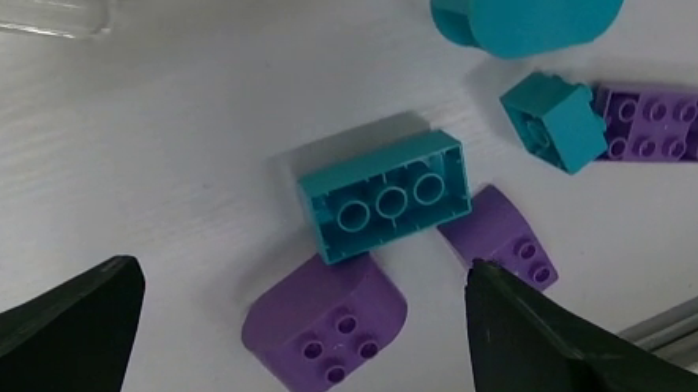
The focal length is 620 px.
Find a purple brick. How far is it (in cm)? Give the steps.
Position in the image: (327, 318)
Endpoints: (266, 366), (384, 275)
Size in the image = √((384 − 266)² + (366 − 275)²) = 149 px
Real size ≈ 5.8 cm
Depth = focal length × real size / size in the image = 620 × 5.8 / 149 = 24.1 cm
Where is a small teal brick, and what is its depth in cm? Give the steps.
Position in the image: (370, 199)
Endpoints: (374, 152), (404, 235)
Size in the image = √((404 − 374)² + (235 − 152)²) = 88 px
Real size ≈ 3.5 cm
Depth = focal length × real size / size in the image = 620 × 3.5 / 88 = 24.7 cm
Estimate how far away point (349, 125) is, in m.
0.248
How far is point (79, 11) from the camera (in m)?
0.207
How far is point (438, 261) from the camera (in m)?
0.286
